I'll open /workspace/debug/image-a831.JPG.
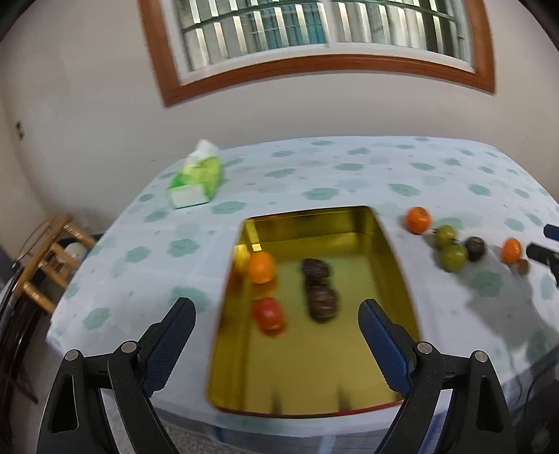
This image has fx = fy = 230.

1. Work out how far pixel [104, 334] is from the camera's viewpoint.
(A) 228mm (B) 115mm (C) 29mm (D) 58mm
A
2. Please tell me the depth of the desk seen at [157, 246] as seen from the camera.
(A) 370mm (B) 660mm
A
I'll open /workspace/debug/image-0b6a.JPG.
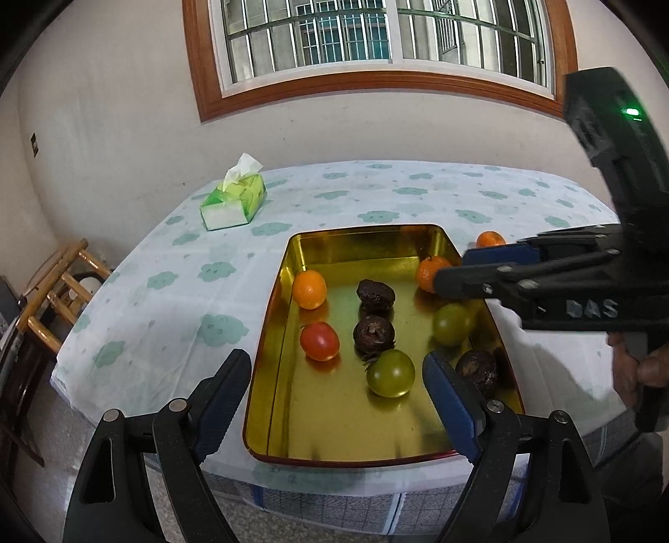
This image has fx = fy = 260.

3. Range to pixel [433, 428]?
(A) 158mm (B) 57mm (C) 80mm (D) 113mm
A
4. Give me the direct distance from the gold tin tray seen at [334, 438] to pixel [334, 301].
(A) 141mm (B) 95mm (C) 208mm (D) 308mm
A
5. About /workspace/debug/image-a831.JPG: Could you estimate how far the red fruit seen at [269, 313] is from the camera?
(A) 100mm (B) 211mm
B
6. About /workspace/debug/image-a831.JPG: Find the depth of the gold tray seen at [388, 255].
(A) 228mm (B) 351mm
A
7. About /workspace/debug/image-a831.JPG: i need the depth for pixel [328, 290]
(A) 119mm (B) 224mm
B
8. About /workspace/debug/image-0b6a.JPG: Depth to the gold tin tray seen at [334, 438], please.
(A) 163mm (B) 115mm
A
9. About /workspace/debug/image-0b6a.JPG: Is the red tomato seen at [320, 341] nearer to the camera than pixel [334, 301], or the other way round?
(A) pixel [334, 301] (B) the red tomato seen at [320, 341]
B
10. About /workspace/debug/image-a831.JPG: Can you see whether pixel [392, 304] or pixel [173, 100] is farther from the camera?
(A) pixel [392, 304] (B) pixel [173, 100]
B
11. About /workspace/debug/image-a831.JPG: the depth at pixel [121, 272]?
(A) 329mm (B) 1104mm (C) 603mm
A
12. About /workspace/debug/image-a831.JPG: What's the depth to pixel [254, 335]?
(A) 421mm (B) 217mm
B
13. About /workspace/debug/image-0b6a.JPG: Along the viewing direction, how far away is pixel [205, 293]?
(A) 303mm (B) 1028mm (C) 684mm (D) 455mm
A
